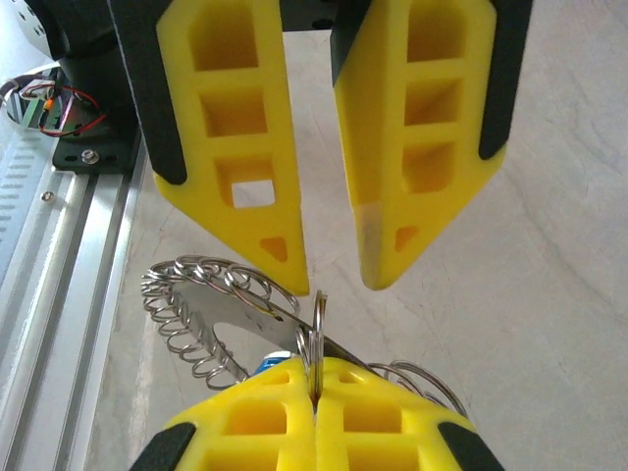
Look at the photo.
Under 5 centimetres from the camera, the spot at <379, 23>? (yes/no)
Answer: no
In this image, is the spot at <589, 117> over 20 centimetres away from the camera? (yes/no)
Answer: yes
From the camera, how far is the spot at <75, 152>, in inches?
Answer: That's 13.7 inches.
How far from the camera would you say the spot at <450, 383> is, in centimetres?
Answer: 27.5 centimetres from the camera.
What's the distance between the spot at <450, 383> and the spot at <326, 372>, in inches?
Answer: Approximately 9.0 inches.
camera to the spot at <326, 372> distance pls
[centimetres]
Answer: Its depth is about 8.3 centimetres.
